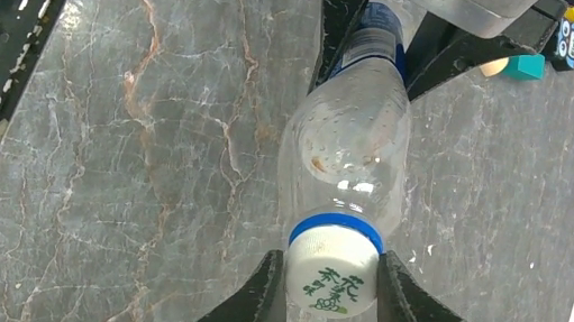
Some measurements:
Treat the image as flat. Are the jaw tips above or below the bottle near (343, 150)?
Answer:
below
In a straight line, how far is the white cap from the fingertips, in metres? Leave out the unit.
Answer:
0.009
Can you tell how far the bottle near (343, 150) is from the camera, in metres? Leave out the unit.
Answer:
0.174
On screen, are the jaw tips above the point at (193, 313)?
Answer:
yes
